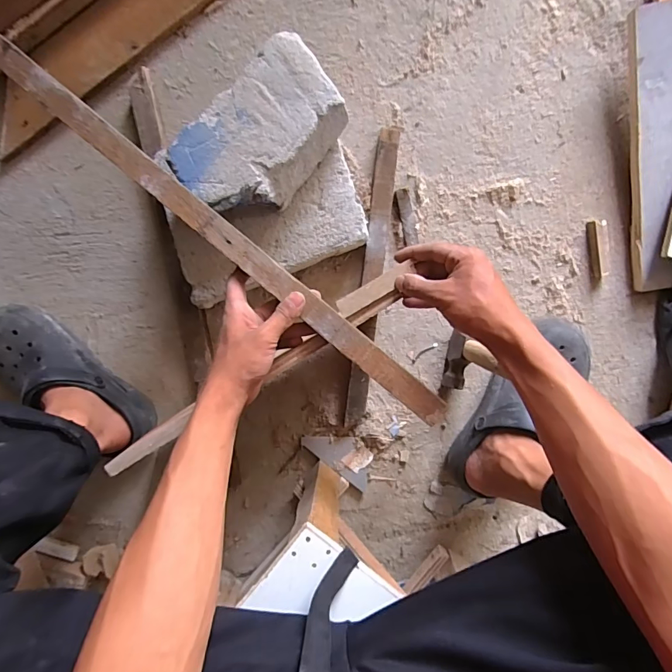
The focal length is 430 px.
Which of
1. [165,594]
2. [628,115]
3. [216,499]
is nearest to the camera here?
[165,594]

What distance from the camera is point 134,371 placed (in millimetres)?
651

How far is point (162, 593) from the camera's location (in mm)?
299

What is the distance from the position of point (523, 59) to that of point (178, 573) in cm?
72.6

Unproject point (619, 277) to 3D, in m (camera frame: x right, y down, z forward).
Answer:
(0.409, -0.085, 0.618)

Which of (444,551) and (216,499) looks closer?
(216,499)

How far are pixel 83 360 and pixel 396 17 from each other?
645 mm

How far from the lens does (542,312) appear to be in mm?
625

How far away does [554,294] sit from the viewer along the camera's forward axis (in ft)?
2.05

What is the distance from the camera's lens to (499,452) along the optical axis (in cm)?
53.3

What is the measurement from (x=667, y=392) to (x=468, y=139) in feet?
1.51

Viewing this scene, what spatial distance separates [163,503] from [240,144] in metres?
0.37

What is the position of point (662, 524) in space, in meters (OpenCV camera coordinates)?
(0.197, 0.114, 0.258)

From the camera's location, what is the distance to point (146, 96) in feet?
1.96

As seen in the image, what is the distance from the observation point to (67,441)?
0.49 metres

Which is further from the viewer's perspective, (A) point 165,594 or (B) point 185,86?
(B) point 185,86

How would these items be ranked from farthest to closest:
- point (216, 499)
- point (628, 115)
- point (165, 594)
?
point (628, 115) > point (216, 499) > point (165, 594)

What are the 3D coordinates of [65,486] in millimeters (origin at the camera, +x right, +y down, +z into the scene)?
(-275, 153, 435)

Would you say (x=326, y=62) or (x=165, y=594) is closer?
(x=165, y=594)

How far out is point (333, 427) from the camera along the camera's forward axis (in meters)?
0.65

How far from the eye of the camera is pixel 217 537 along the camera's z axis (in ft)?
1.13

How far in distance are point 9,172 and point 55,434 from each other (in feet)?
1.37

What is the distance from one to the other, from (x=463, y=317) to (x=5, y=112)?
69.5 cm
